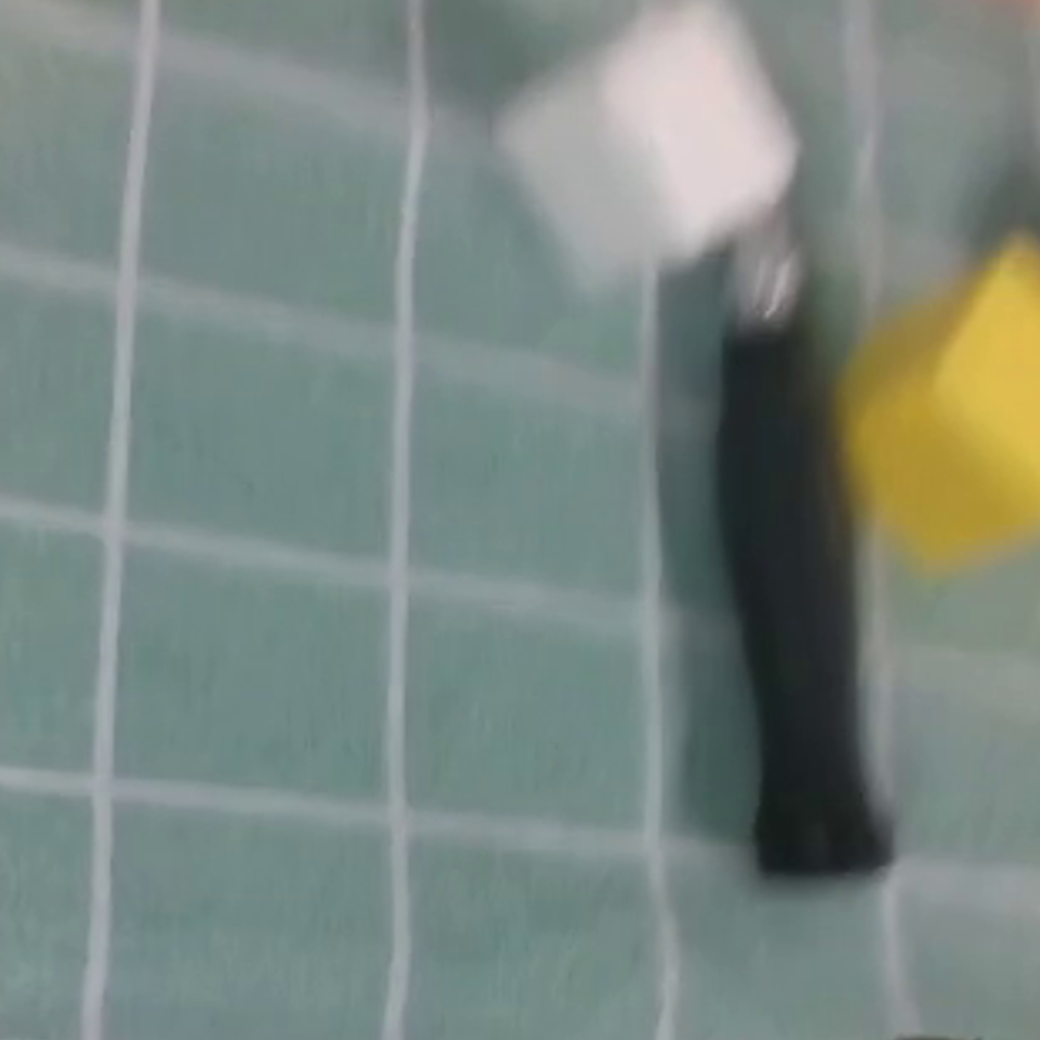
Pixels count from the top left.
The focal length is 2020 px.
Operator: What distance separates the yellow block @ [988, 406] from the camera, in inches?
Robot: Around 13.6 inches.
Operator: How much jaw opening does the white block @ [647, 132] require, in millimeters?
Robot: Maybe 44 millimeters.
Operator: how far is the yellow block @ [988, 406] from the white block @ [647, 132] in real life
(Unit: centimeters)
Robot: Estimated: 7.7 centimeters.
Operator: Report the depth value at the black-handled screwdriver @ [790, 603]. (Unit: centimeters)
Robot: Maybe 33.6 centimeters.
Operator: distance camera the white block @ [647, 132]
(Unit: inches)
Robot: It's 12.6 inches away.
